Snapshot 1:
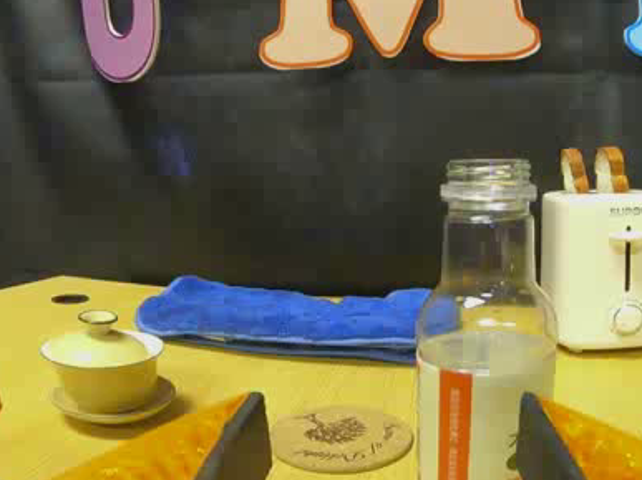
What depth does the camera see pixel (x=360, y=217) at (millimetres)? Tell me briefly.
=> Pixel (x=360, y=217) appears at a camera distance of 705 mm.
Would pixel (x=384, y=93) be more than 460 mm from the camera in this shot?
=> Yes.
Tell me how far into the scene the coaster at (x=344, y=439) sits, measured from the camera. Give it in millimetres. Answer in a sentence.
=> Looking through the camera, the coaster at (x=344, y=439) is about 341 mm away.
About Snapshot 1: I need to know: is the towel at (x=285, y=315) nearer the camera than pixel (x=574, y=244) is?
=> No.
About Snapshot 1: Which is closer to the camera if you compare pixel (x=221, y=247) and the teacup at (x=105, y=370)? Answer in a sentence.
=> Of the teacup at (x=105, y=370) and pixel (x=221, y=247), the one nearer the lens is the teacup at (x=105, y=370).
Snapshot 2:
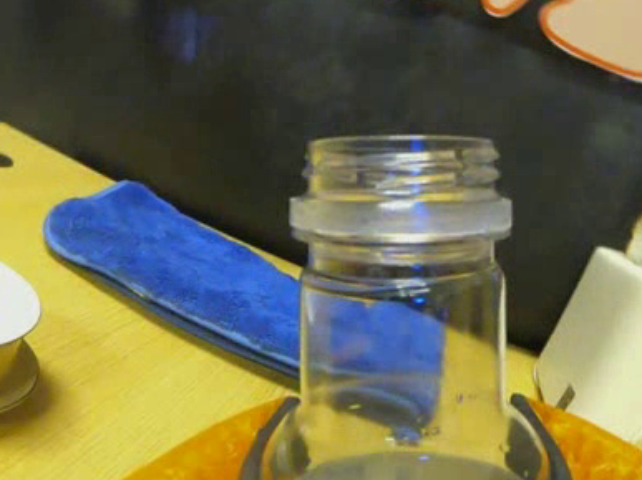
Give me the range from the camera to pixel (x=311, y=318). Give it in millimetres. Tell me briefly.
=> Along the camera's viewing axis, pixel (x=311, y=318) is 99 mm out.
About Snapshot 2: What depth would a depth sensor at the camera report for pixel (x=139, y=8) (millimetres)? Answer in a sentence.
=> Relative to the camera, pixel (x=139, y=8) sits at a depth of 540 mm.
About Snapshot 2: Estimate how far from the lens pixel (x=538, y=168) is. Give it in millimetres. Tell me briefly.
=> From the lens, pixel (x=538, y=168) is about 499 mm away.
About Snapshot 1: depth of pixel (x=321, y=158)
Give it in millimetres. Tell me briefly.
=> The depth of pixel (x=321, y=158) is 697 mm.
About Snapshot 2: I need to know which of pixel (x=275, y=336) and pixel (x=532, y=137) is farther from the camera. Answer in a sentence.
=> Comparing how far pixel (x=275, y=336) and pixel (x=532, y=137) are from the camera, the farther is pixel (x=532, y=137).
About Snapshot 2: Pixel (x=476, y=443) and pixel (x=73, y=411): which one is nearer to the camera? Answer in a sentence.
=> Of pixel (x=476, y=443) and pixel (x=73, y=411), the camera is closer to pixel (x=476, y=443).
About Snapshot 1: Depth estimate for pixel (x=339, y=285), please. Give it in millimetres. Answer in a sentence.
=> From where the picture was taken, pixel (x=339, y=285) is about 740 mm away.
